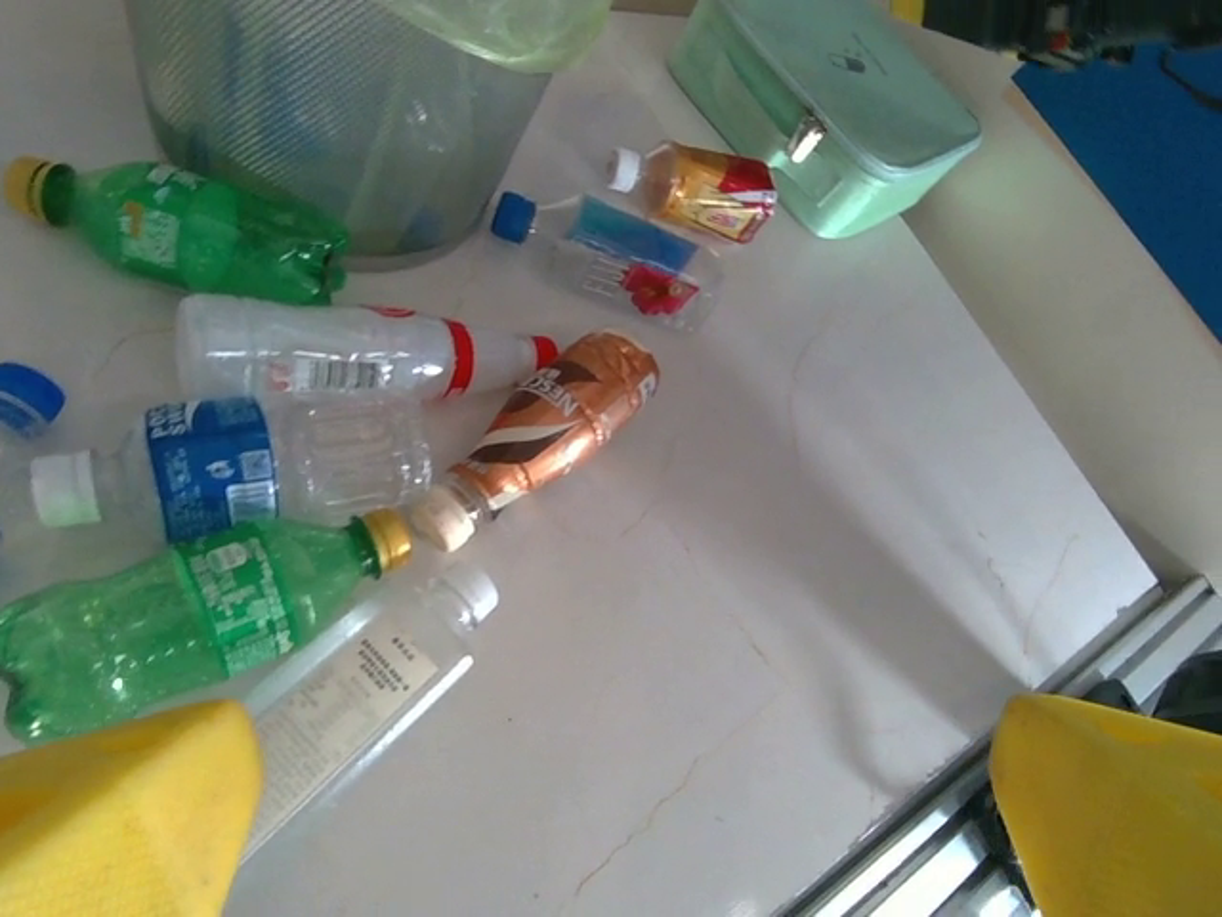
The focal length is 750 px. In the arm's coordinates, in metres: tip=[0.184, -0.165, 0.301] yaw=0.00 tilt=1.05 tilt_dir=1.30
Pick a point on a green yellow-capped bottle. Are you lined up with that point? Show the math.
Green yellow-capped bottle: at (191, 614)
Going straight down, the gripper lands at: (345, 856)
Error right in the picture ≈ -0.078 m
Error up in the picture ≈ 0.078 m
Picture right, in the arm's axes = (cos(yaw), sin(yaw)) = (cos(0.00), sin(0.00)) = (1.000, 0.000)
Picture up, in the arm's axes = (-sin(yaw), cos(yaw)) = (0.000, 1.000)
Move = error right × picture right + error up × picture up = -0.078 × (1.000, 0.000) + 0.078 × (0.000, 1.000) = (-0.078, 0.078) m
Goal = tip + move = (0.184, -0.165) + (-0.078, 0.078) = (0.106, -0.087) m
Distance to move = √((-0.078)² + 0.078²) = 0.110 m
Lined up (within 0.02 m)? 0.110 ≥ 0.02, so no
